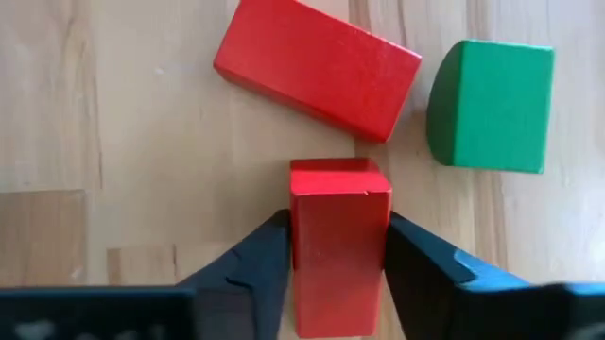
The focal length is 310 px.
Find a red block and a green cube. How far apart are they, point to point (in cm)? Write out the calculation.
Red block: at (341, 190), depth ≈ 8.4 cm
Green cube: at (488, 112), depth ≈ 8.9 cm
Difference in the image plane ≈ 4.9 cm
Depth difference = 8.9 − 8.4 = 0.5 cm
Straight-line distance = √(difference in the image plane² + depth difference²) = √(4.9² + 0.5²) = 4.9 cm
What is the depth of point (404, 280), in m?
0.083
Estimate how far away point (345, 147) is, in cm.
10.8
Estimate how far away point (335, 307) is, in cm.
9.4
